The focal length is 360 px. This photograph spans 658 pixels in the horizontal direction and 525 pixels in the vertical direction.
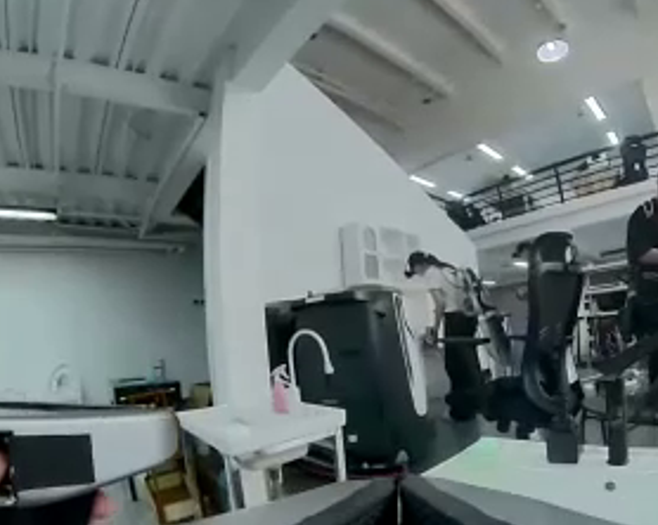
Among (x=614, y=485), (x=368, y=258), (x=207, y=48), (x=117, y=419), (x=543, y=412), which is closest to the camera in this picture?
(x=117, y=419)

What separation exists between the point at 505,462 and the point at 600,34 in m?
7.22

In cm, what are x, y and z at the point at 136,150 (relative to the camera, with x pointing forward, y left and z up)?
(315.7, 177.1, 103.1)

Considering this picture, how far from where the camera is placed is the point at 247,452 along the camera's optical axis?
1032 millimetres

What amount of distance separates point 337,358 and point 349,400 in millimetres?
230

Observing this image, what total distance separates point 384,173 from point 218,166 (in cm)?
259.6

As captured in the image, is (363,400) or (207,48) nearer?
(363,400)

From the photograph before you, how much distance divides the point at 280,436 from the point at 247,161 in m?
1.51

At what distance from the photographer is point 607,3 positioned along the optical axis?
163.57 inches

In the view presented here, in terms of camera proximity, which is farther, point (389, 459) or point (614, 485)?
point (389, 459)

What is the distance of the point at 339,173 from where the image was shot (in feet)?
12.29

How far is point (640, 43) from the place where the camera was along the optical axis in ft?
13.28

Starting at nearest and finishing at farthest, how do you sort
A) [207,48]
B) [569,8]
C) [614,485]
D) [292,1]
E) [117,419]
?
[117,419] < [614,485] < [292,1] < [207,48] < [569,8]

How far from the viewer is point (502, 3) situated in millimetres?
4983

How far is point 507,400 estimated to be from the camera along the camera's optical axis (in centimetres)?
127.1

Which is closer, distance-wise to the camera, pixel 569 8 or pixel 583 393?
pixel 583 393

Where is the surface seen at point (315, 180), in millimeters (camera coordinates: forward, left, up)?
(3518, 137, 796)

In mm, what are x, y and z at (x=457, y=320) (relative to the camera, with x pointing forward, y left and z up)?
(2489, -945, -424)

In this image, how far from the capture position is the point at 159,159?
11.139 ft

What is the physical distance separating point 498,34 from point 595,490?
7534 mm

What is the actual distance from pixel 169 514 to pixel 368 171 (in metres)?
3.65

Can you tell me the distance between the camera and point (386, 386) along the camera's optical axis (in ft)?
5.71

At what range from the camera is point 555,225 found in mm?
5402
